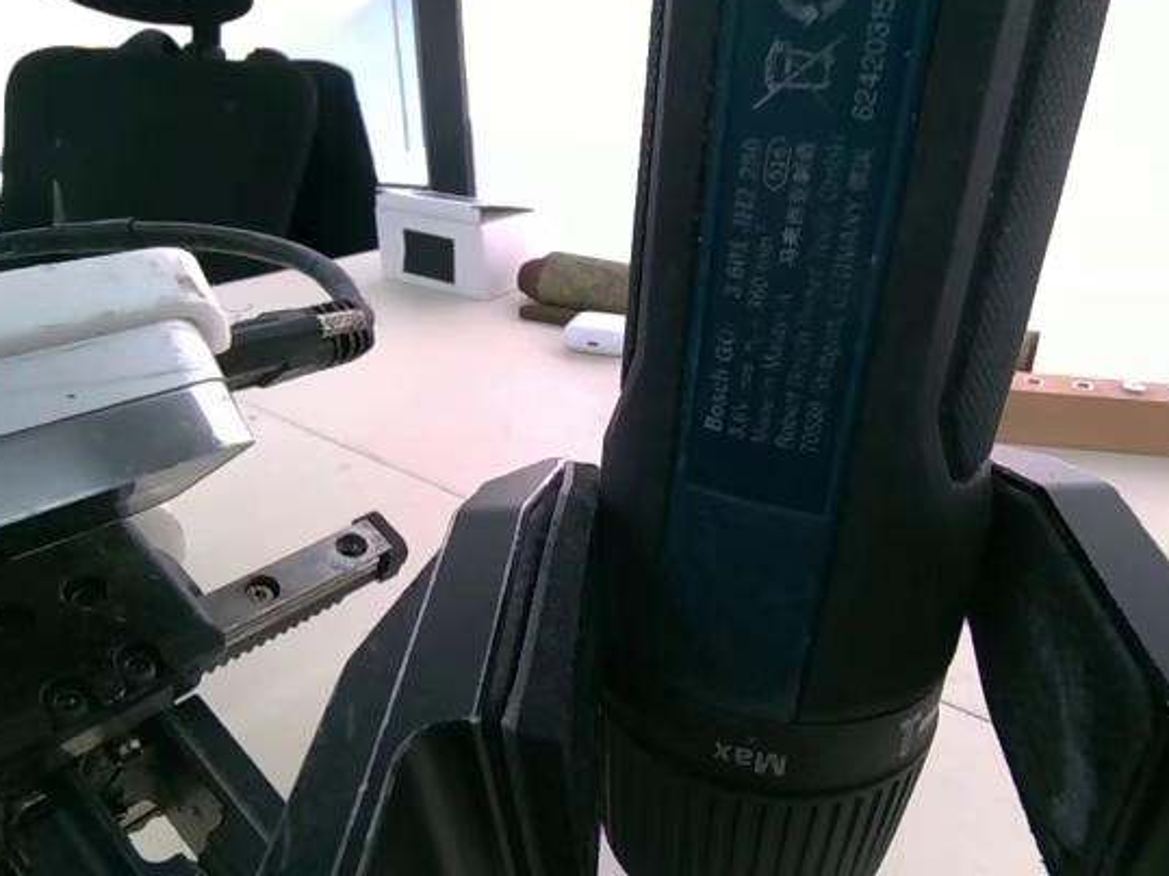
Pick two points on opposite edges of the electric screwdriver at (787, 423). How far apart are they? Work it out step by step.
Actual span ≈ 3.3 cm
Edges: (619, 405), (990, 445)
Apparent span = √((990 - 619)² + (445 - 405)²) = 373 px
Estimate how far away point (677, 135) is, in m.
0.067
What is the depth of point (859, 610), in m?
0.075
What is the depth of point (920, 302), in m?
0.065
